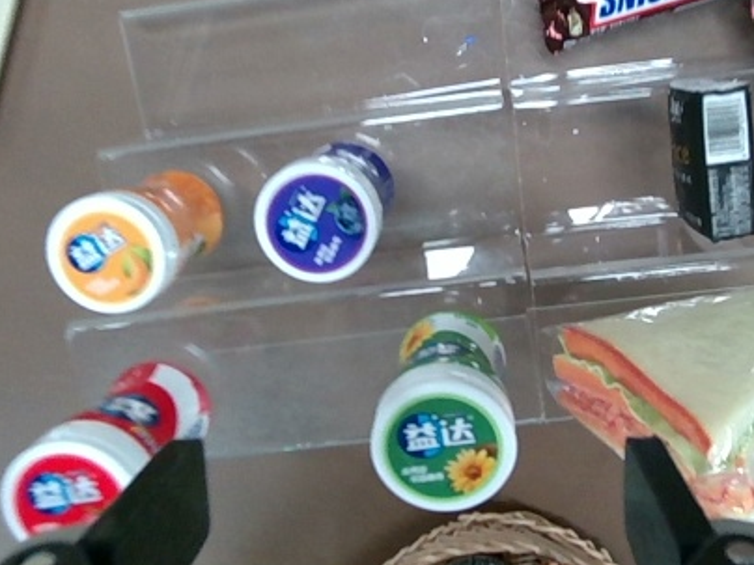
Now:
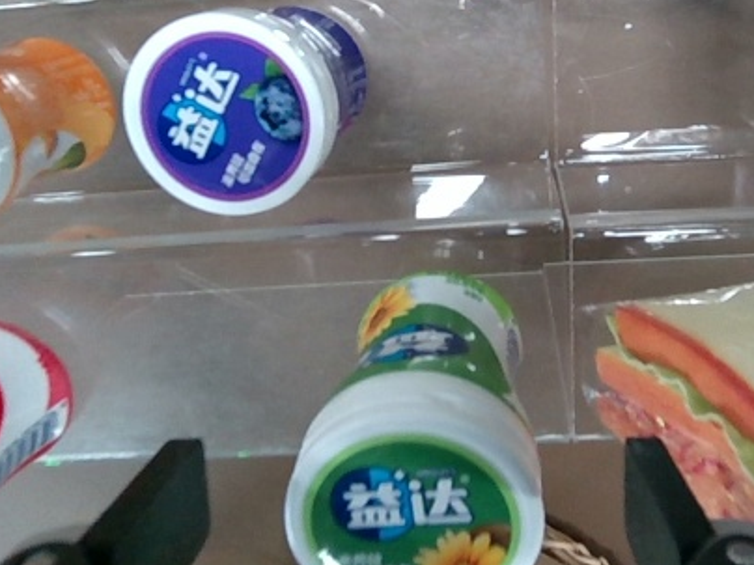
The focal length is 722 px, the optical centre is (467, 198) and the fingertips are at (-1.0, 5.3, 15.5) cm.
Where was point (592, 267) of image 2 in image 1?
[547, 305]
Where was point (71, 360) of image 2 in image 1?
[210, 386]
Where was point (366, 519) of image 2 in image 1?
[417, 445]
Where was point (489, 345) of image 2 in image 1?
[483, 352]
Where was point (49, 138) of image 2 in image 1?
[191, 239]
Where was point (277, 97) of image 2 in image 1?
[347, 209]
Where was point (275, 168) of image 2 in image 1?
[347, 252]
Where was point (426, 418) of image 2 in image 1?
[447, 385]
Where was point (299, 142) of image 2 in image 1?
[361, 235]
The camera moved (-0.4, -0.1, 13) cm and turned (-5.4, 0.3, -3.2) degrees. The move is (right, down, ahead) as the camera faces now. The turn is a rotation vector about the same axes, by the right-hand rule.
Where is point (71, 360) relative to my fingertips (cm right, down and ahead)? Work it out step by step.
Same point in image 1: (210, 386)
Lens distortion: small
Corrected for the turn = (210, 386) rotated by (5.4, -0.3, 3.2) degrees = (203, 301)
Parallax in x = 203 - 71 = 132 px
Pixels from centre = 203 - 467 = -264 px
Depth = (focal length · move right - pixels from centre · move ahead) / parallax = (722 · (-0.4) - (-264) · 13) / 132 = (-288.8 - (-3432)) / 132 = 3143.2 / 132 = 23.8 cm
Right of the camera ≈ -13.2 cm
Down from the camera ≈ 5.4 cm
Offset = (right, down, depth) - fingertips = (-13.2, 5.4, 23.8) - (-1.0, 5.3, 15.5) = (-12.2, 0.1, 8.3) cm
Between the fingers? no
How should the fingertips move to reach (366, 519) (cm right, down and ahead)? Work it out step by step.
Same point in image 1: (417, 445)
Lens distortion: small
Corrected for the turn = (417, 445) rotated by (5.4, -0.3, 3.2) degrees = (403, 368)
Parallax in y = 368 - 519 = -151 px
Pixels from centre = 368 - 198 = 170 px
Depth = (focal length · move down - pixels from centre · move ahead) / parallax = (722 · (-0.1) - 170 · 13) / (-151) = (-72.2 - 2210) / (-151) = -2282.2 / (-151) = 15.1 cm
Right of the camera = (x - centre x) · depth / focal length = (366 - 467) · 15.1 / 722 = -2.1 cm
Down from the camera = (y - centre y) · depth / focal length = (519 - 198) · 15.1 / 722 = 6.7 cm
Offset = (right, down, depth) - fingertips = (-2.1, 6.7, 15.1) - (-1.0, 5.3, 15.5) = (-1.1, 1.4, -0.4) cm
Between the fingers? maybe
